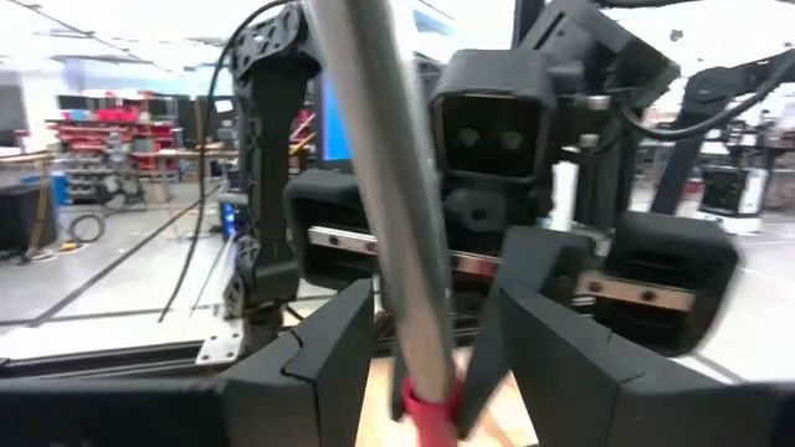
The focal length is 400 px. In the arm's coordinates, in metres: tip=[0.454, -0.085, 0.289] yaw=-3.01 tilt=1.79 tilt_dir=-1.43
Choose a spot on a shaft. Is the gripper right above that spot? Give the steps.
Shaft: at (399, 248)
Where the gripper would land: (436, 377)
Offset right in the image ≈ -0.010 m
Offset up in the image ≈ -0.017 m (measured in the arm's xy plane; from this camera angle, the point appears above the landing spot)
Image right, in the arm's axes = (cos(yaw), sin(yaw)) = (cos(-3.01), sin(-3.01)) = (-0.991, -0.131)
Image up, in the arm's axes = (-sin(yaw), cos(yaw)) = (0.131, -0.991)
Move = offset right × image right + offset up × image up = -0.010 × (-0.991, -0.131) + (-0.017) × (0.131, -0.991) = (0.008, 0.018) m
Target = tip + move = (0.454, -0.085) + (0.008, 0.018) = (0.462, -0.067) m
Distance to move = √(0.008² + 0.018²) = 0.01970 m
Lined up (within 0.02 m)? 0.01970 < 0.02, so yes
